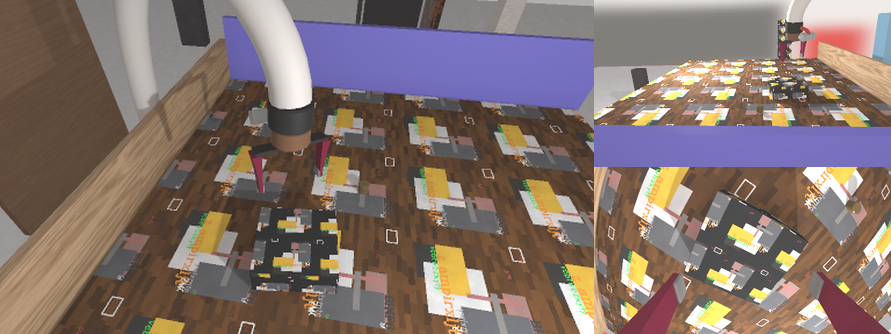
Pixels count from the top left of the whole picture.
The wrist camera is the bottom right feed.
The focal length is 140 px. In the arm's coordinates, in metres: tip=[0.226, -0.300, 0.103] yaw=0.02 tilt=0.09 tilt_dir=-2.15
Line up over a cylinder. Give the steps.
Cylinder: pixel (853, 206)
Going straight down, the gripper lands at: (747, 234)
Error right in the picture: about 0.203 m
Error up in the picture: about 0.061 m
Picture right, in the arm's axes = (cos(yaw), sin(yaw)) = (cos(0.02), sin(0.02)) = (1.000, 0.020)
Picture up, in the arm's axes = (-sin(yaw), cos(yaw)) = (-0.020, 1.000)
Move = error right * picture right + error up * picture up = 0.203 * (1.000, 0.020) + 0.061 * (-0.020, 1.000) = (0.202, 0.065) m
Target = tip + move = (0.226, -0.300) + (0.202, 0.065) = (0.428, -0.235) m
Distance to move = sqrt(0.202^2 + 0.065^2) = 0.212 m
Lined up already (within 0.02 m)? 0.212 >= 0.02, so no
